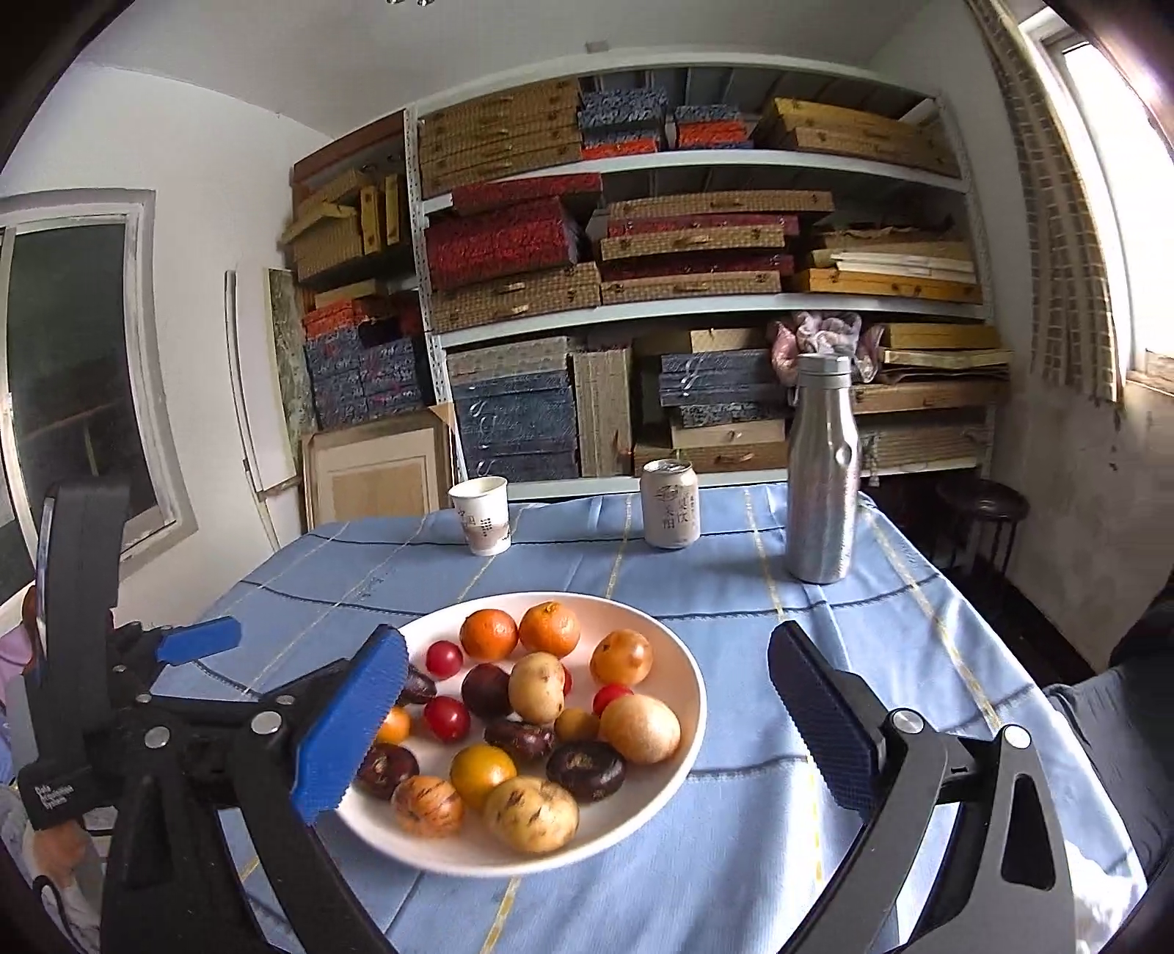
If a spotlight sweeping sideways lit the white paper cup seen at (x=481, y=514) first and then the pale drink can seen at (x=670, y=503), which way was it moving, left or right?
right

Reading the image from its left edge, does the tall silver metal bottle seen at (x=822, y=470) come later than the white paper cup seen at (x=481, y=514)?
yes

